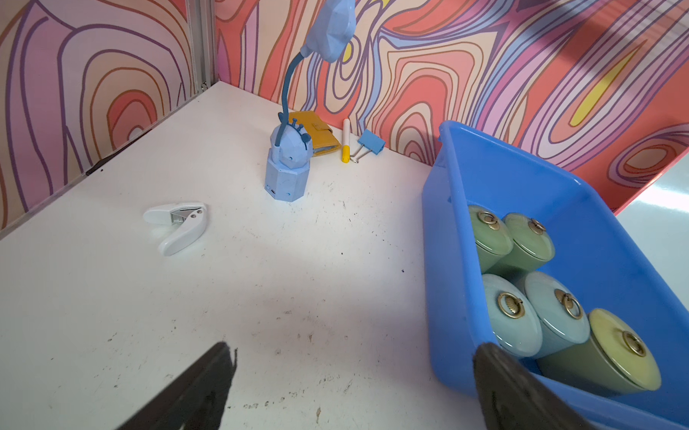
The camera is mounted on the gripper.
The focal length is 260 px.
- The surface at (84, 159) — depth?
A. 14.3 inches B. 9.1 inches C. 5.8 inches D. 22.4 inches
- A
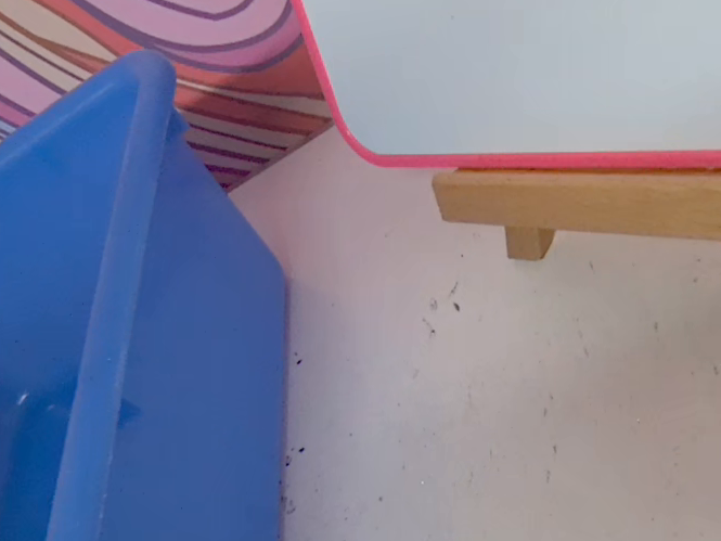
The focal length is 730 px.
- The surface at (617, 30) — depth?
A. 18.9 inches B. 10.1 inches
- B
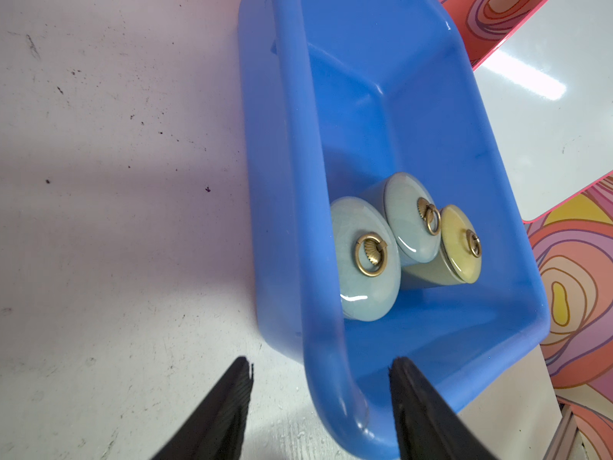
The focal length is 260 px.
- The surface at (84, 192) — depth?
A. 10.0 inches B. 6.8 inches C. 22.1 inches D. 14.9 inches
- B
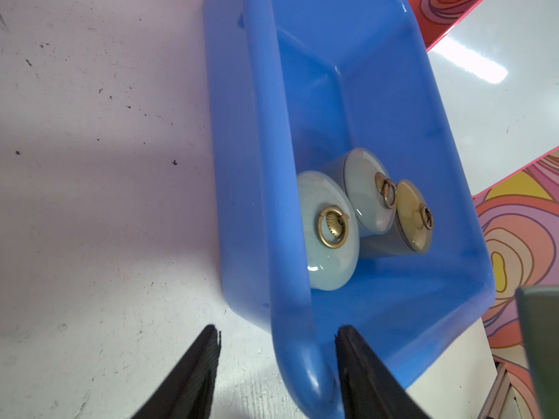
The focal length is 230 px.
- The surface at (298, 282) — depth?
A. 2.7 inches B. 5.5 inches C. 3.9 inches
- C
